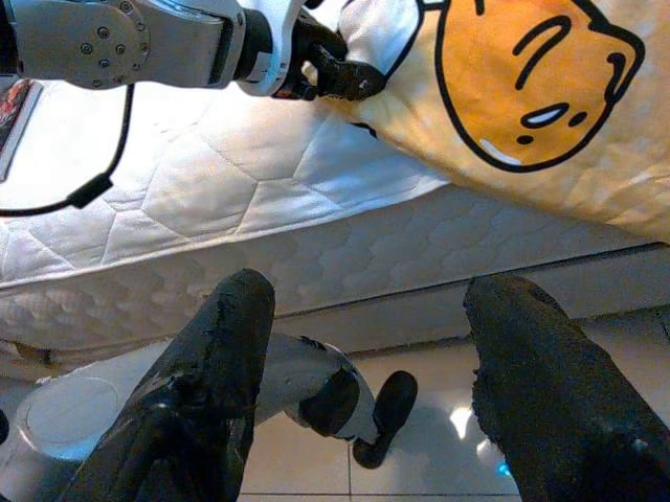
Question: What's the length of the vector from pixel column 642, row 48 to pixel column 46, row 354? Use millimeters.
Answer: My estimate is 1099 millimeters.

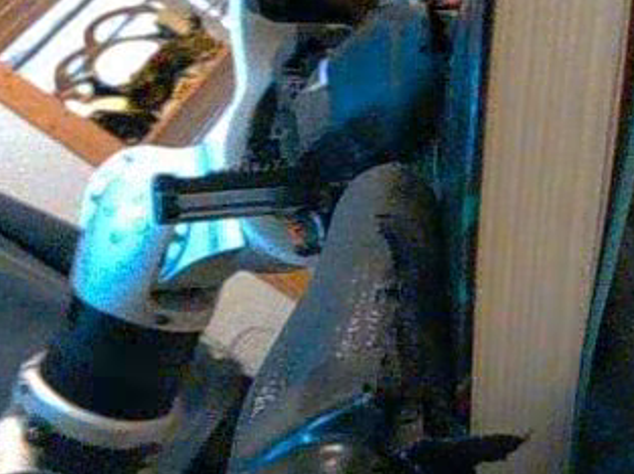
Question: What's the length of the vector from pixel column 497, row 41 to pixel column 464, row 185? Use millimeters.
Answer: My estimate is 11 millimeters.

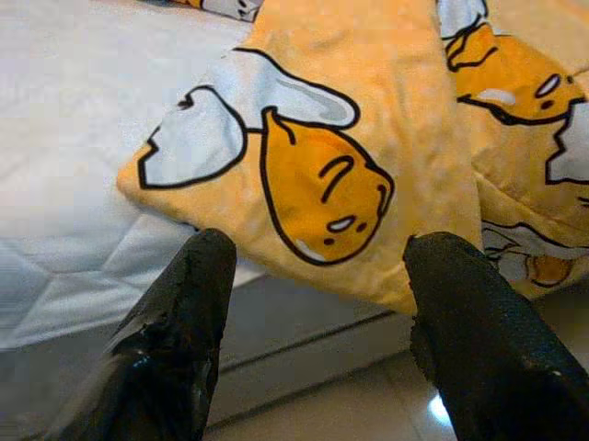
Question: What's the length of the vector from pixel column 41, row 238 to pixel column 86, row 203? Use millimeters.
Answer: My estimate is 46 millimeters.

